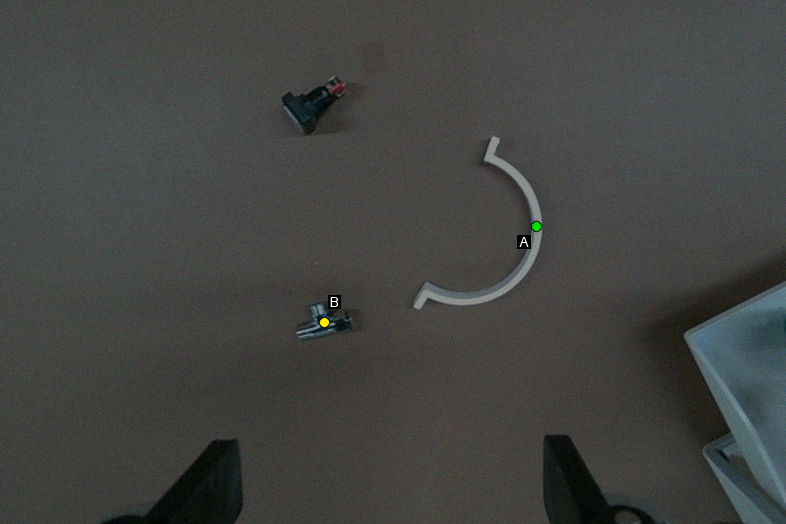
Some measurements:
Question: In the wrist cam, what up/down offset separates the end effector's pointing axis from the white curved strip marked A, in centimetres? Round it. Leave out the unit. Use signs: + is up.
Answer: 6

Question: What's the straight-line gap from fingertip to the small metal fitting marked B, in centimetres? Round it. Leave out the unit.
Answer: 40

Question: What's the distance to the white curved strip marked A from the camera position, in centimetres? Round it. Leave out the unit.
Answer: 53

